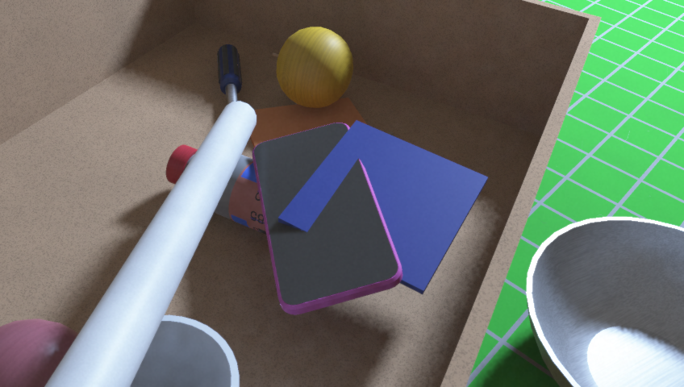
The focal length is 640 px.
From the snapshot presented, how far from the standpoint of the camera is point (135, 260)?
10.39 inches

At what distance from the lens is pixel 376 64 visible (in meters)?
0.618

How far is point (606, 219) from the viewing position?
0.424m

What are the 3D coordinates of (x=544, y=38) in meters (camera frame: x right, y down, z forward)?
(0.170, -0.130, 0.533)

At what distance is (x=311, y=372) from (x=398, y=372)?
0.169 feet

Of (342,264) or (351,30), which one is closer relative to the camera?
(342,264)

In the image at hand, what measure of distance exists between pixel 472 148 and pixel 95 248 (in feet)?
1.046

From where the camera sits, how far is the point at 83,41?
543 mm

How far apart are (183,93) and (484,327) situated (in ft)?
1.332

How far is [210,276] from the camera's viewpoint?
42.0cm

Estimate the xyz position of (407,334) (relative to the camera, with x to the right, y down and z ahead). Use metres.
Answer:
(0.041, 0.089, 0.400)

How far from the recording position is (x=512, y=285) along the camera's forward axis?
1.457 ft

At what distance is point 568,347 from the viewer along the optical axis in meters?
0.400

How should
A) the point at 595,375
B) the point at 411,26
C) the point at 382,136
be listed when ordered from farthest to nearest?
1. the point at 411,26
2. the point at 382,136
3. the point at 595,375

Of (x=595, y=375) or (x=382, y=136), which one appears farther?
(x=382, y=136)

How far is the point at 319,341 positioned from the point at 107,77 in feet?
1.134

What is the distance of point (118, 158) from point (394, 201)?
0.236m

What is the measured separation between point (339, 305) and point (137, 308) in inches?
7.54

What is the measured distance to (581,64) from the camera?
44.6cm

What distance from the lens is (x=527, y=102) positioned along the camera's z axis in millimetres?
573

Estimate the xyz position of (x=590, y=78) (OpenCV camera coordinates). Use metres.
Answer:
(0.268, -0.124, 0.684)

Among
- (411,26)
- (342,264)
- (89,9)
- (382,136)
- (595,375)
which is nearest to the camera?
(342,264)
